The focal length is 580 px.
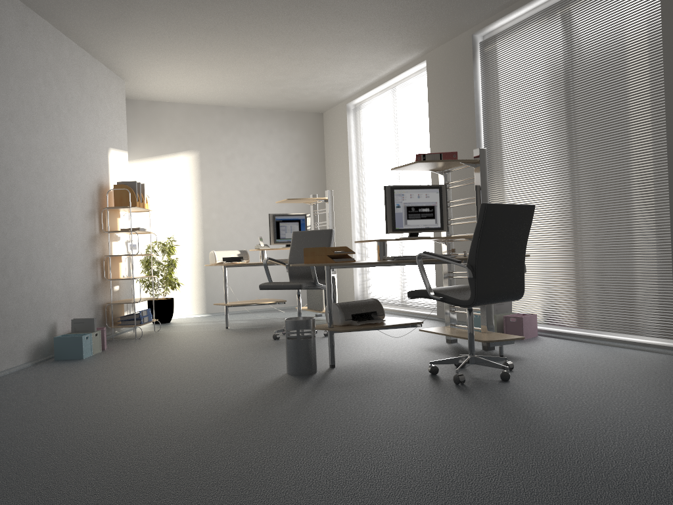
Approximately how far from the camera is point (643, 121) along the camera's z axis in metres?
4.26

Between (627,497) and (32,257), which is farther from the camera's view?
(32,257)

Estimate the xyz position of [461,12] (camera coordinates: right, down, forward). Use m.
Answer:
(1.16, -2.23, 5.42)

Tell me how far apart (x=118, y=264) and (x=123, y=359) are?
1921 millimetres

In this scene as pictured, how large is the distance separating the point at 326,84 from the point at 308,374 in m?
4.74

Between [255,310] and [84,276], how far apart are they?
311 centimetres

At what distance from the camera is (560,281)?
5.00 metres

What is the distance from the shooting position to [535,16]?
514cm

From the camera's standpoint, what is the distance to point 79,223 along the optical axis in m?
5.70

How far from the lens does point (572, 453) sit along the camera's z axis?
2218mm

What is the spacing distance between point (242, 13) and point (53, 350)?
3.43 meters

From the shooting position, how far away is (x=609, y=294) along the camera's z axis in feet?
15.0

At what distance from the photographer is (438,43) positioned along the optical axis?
20.4 ft

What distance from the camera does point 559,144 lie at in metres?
4.96

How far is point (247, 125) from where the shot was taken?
8.54 metres

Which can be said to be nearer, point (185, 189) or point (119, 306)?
point (119, 306)

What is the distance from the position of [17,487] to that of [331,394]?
5.41 feet

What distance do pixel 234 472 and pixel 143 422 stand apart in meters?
0.93

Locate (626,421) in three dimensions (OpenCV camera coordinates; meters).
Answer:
(1.28, 0.75, 2.59)

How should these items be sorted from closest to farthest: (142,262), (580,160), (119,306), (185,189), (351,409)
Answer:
(351,409) → (580,160) → (119,306) → (142,262) → (185,189)

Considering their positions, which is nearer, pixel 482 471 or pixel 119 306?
pixel 482 471

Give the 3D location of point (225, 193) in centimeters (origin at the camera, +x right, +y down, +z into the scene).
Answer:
(-160, -85, 838)

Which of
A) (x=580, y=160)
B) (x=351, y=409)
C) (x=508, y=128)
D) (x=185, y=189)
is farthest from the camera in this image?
(x=185, y=189)
